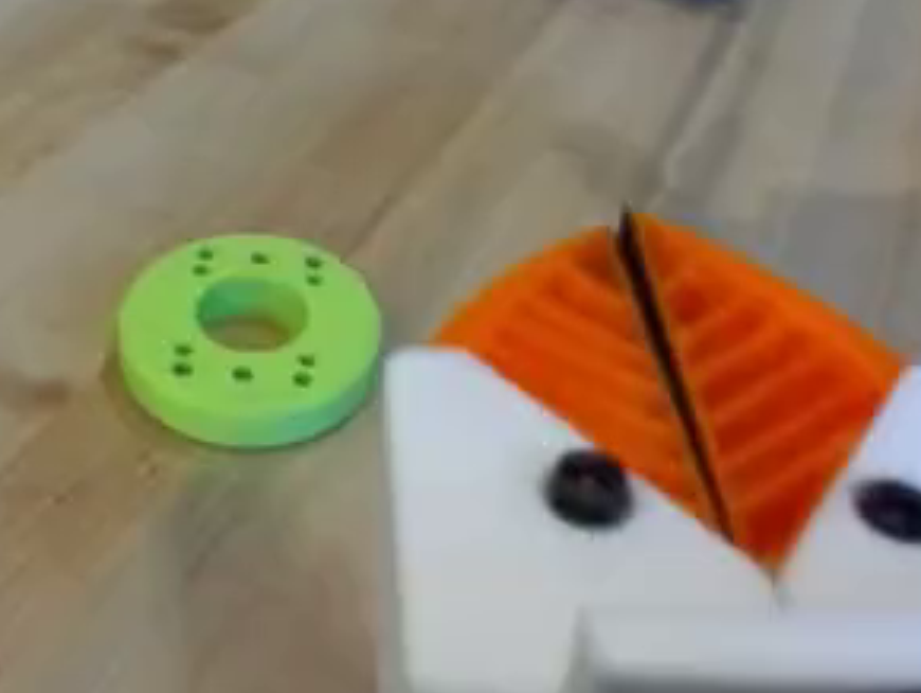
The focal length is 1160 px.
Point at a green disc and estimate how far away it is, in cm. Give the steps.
Position in the image: (252, 322)
Opposite edges: (119, 341), (379, 341)
Span in pixels = 379 - 119 = 260 px
Real span ≈ 8.5 cm
Depth = focal length · real span / span in pixels = 1160 · 8.5 / 260 = 37.9 cm
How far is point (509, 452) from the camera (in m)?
0.12
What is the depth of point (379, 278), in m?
0.44
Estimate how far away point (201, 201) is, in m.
0.47
